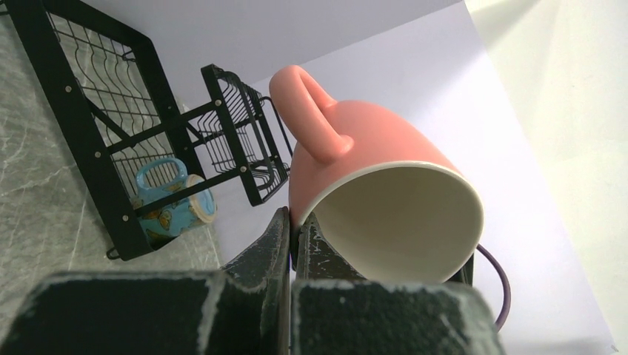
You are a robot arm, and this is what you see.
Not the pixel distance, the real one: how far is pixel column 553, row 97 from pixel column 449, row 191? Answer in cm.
It comes to 97.8 centimetres.

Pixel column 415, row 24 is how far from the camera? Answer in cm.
Somewhere near 93.7 centimetres.

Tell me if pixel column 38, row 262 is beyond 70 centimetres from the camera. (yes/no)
No

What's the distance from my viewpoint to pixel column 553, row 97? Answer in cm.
It's 87.7 centimetres away.

